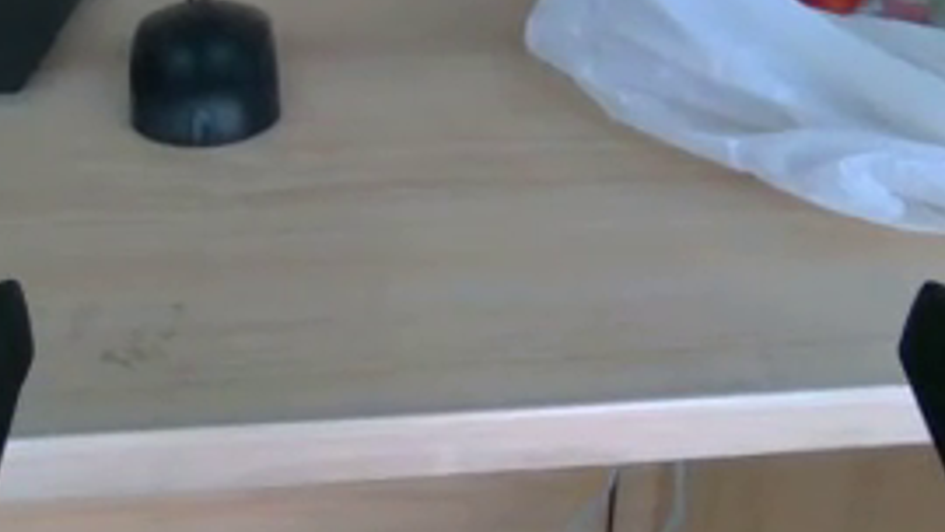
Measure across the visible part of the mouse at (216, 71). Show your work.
Physical size ≈ 4.8 cm
Opposite edges: (131, 71), (278, 71)
Apparent size = 278 − 131 = 147 px
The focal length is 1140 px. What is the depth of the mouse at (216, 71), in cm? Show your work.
Depth = focal length × physical size / apparent size = 1140 × 4.8 / 147 = 37.2 cm
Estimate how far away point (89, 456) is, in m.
0.244
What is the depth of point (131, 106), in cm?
37.7
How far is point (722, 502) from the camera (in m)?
0.755
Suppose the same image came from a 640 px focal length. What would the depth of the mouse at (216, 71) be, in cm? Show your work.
Depth = focal length × physical size / apparent size = 640 × 4.8 / 147 = 20.9 cm
